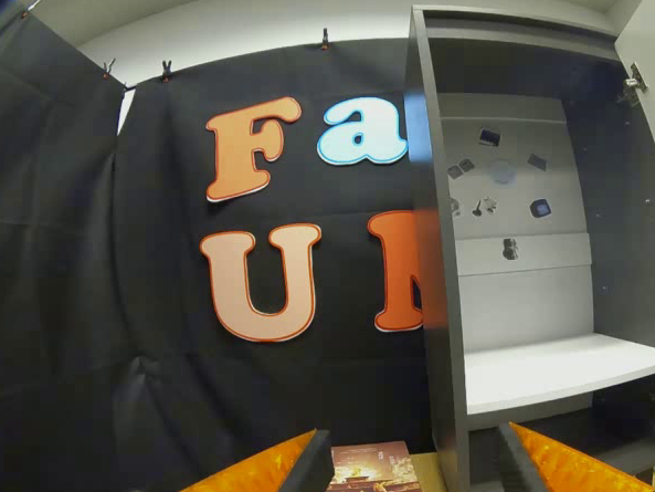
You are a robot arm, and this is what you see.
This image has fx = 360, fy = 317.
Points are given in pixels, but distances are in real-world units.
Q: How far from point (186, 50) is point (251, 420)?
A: 144.5 centimeters.
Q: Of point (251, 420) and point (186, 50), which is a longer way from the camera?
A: Point (186, 50).
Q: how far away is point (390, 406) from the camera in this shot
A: 74.6 centimeters.
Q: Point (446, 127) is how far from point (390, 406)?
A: 73.2 centimeters.
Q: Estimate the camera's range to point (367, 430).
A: 75.3 centimeters.
